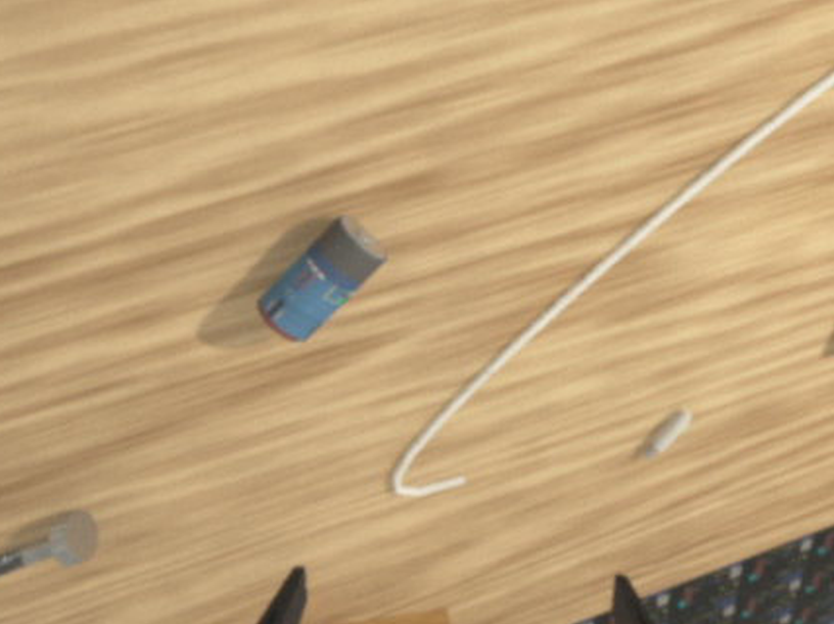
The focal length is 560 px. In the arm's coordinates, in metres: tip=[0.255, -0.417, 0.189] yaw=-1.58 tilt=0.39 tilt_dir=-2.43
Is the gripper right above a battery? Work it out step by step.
Battery: pixel (322, 280)
Going straight down, the gripper lands at: (382, 287)
Error right in the image ≈ -0.025 m
Error up in the image ≈ 0.022 m
Image right, in the arm's axes = (cos(yaw), sin(yaw)) = (cos(-1.58), sin(-1.58)) = (-0.009, -1.000)
Image up, in the arm's axes = (-sin(yaw), cos(yaw)) = (1.000, -0.009)
Move = error right × image right + error up × image up = -0.025 × (-0.009, -1.000) + 0.022 × (1.000, -0.009) = (0.022, 0.025) m
Target = tip + move = (0.255, -0.417) + (0.022, 0.025) = (0.277, -0.392) m
Distance to move = √(0.022² + 0.025²) = 0.033 m
Lined up (within 0.02 m)? 0.033 ≥ 0.02, so no
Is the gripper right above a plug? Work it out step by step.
Plug: pixel (668, 433)
Going straight down, the gripper lands at: (382, 287)
Error right in the image ≈ 0.170 m
Error up in the image ≈ -0.127 m
Image right, in the arm's axes = (cos(yaw), sin(yaw)) = (cos(-1.58), sin(-1.58)) = (-0.009, -1.000)
Image up, in the arm's axes = (-sin(yaw), cos(yaw)) = (1.000, -0.009)
Move = error right × image right + error up × image up = 0.170 × (-0.009, -1.000) + (-0.127) × (1.000, -0.009) = (-0.129, -0.169) m
Target = tip + move = (0.255, -0.417) + (-0.129, -0.169) = (0.126, -0.586) m
Distance to move = √((-0.129)² + (-0.169)²) = 0.213 m
Lined up (within 0.02 m)? 0.213 ≥ 0.02, so no
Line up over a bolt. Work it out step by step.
Bolt: pixel (63, 544)
Going straight down, the gripper lands at: (382, 287)
Error right in the image ≈ -0.156 m
Error up in the image ≈ -0.104 m
Image right, in the arm's axes = (cos(yaw), sin(yaw)) = (cos(-1.58), sin(-1.58)) = (-0.009, -1.000)
Image up, in the arm's axes = (-sin(yaw), cos(yaw)) = (1.000, -0.009)
Move = error right × image right + error up × image up = -0.156 × (-0.009, -1.000) + (-0.104) × (1.000, -0.009) = (-0.103, 0.157) m
Target = tip + move = (0.255, -0.417) + (-0.103, 0.157) = (0.152, -0.260) m
Distance to move = √((-0.103)² + 0.157²) = 0.188 m
Lined up already (within 0.02 m)? 0.188 ≥ 0.02, so no
